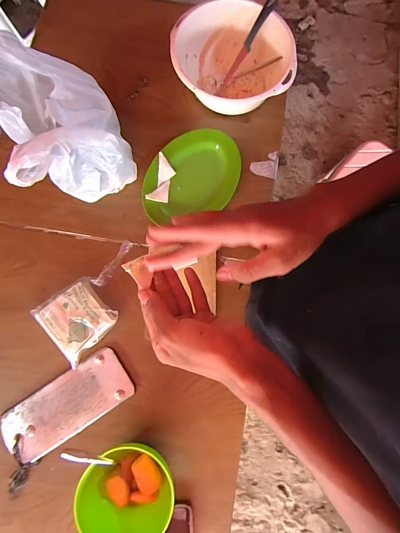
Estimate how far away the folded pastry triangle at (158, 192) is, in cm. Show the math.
Edge pixels: (145, 195), (168, 195)
Real span ≈ 4.9 cm
Span in pixels = 168 − 145 = 23 px
Focal length ≈ 310 px
Distance from the camera = focal length × real span ÷ span in pixels = 310 × 4.9 ÷ 23 = 66.0 cm
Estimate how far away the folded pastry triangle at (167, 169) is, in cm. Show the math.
Edge pixels: (160, 151), (159, 186)
Real span ≈ 7.5 cm
Span in pixels = √((160 − 159)² + (186 − 151)²) = 35 px
Distance from the camera = focal length × real span ÷ span in pixels = 310 × 7.5 ÷ 35 = 66.4 cm
